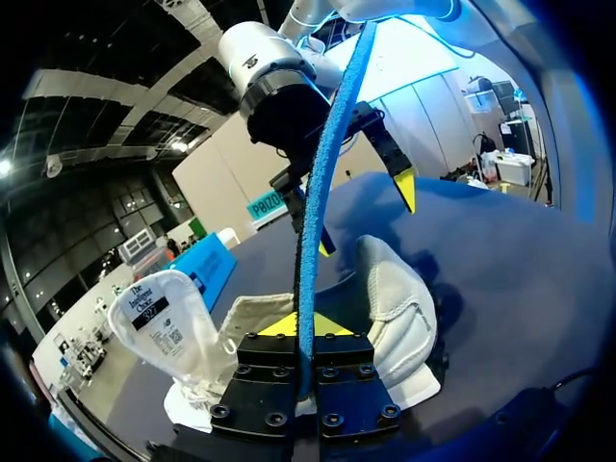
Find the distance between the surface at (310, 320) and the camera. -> about 8.2 cm
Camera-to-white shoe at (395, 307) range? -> about 9.5 cm
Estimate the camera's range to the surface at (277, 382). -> about 6.4 cm
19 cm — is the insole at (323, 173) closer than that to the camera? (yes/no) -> yes
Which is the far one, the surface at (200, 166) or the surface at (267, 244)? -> the surface at (200, 166)
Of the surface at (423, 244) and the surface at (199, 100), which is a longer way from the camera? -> the surface at (199, 100)
